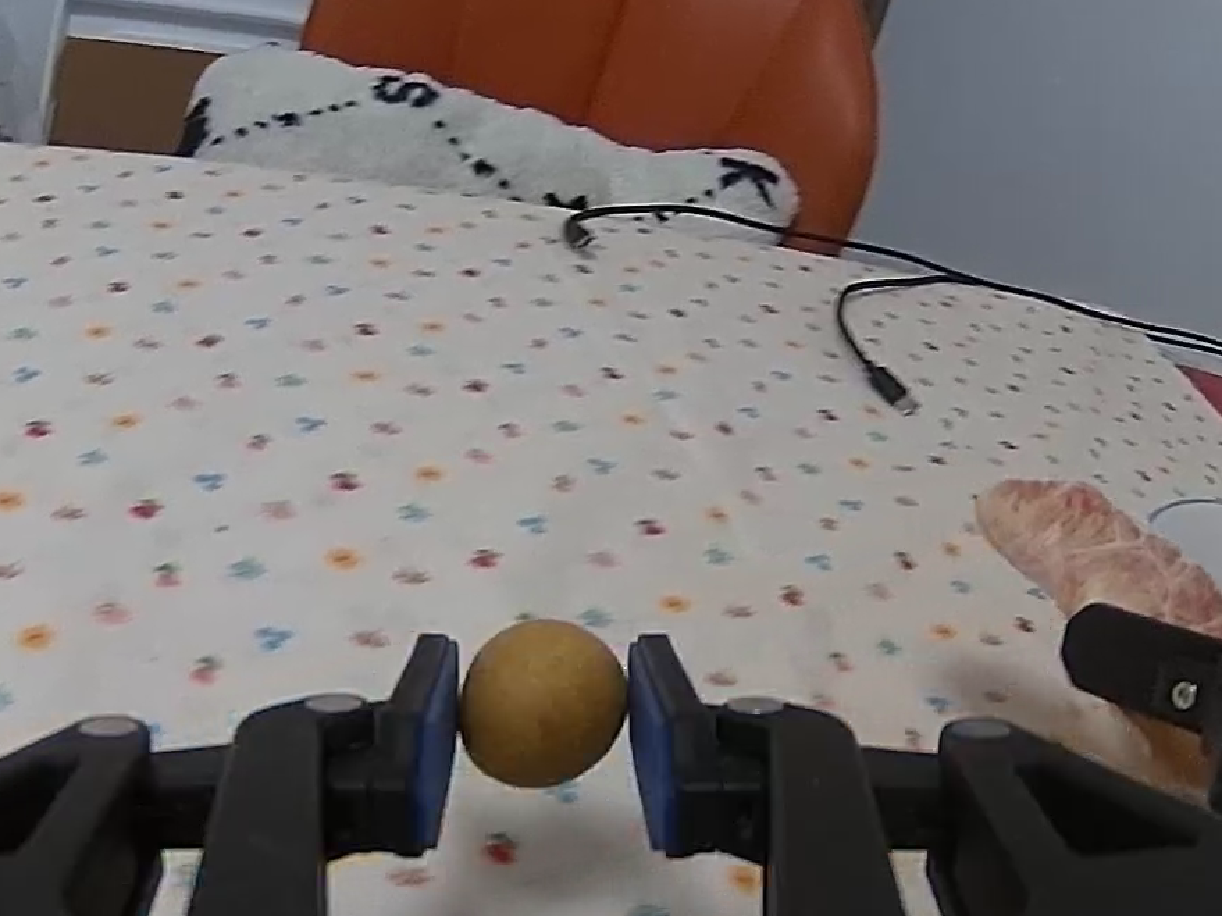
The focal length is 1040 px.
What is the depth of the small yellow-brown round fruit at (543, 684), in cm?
14.9
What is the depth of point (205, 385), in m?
0.302
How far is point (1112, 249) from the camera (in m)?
1.193
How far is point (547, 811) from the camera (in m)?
0.208
